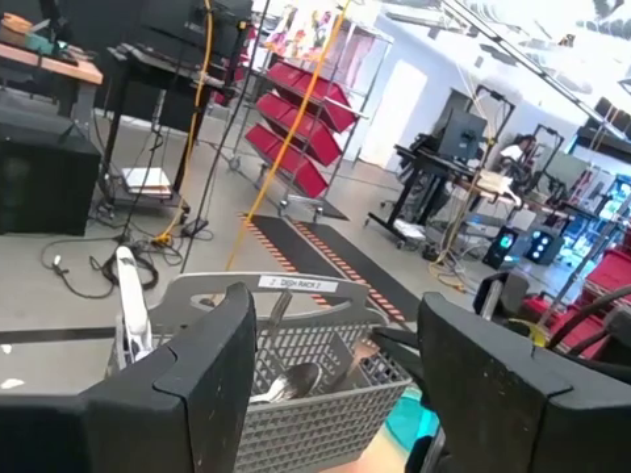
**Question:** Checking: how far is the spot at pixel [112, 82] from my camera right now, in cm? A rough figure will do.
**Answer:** 261 cm

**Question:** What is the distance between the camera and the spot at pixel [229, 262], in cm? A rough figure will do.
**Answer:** 252 cm

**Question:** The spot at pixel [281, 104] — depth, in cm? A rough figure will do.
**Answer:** 381 cm

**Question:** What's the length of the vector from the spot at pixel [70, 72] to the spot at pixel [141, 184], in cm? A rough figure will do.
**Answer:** 82 cm

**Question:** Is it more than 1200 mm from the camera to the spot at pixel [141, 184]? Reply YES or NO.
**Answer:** YES

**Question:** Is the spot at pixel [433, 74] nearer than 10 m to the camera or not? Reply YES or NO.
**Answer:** YES

